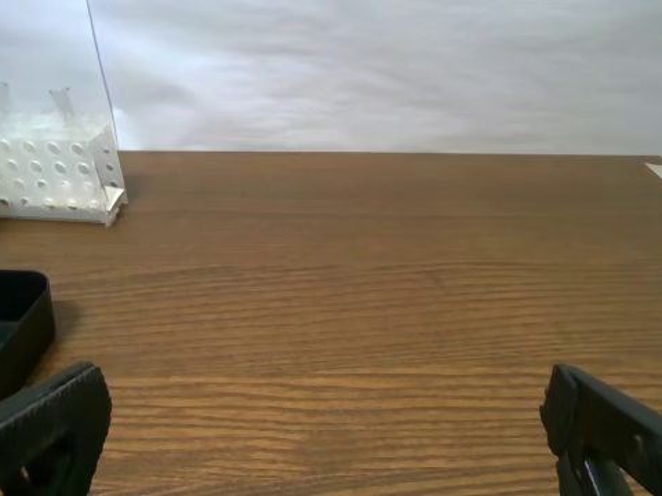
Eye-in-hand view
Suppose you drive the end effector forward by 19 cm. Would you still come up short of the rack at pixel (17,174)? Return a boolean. True
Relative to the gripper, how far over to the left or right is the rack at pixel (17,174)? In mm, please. 308 mm to the left.
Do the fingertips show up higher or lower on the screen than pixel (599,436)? Higher.
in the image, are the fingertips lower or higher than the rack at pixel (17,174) Lower.
